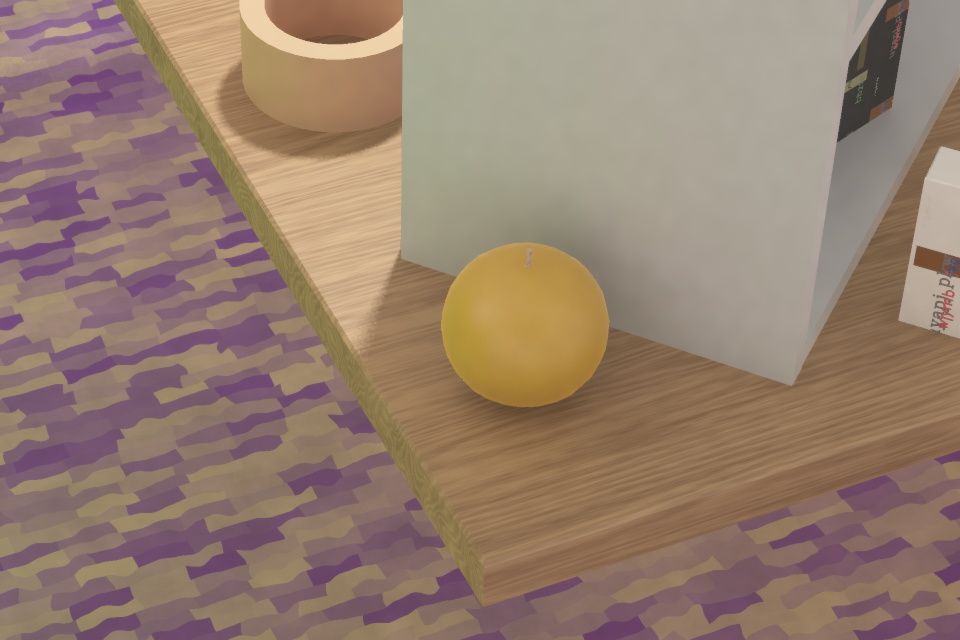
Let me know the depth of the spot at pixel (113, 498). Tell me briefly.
2.14 m.
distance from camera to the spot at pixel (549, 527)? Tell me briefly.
1.15 m.
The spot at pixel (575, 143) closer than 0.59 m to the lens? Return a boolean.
False
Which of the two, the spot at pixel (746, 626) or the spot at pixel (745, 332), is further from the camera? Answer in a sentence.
It's the spot at pixel (746, 626).
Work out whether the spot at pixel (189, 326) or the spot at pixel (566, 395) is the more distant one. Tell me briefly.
The spot at pixel (189, 326).
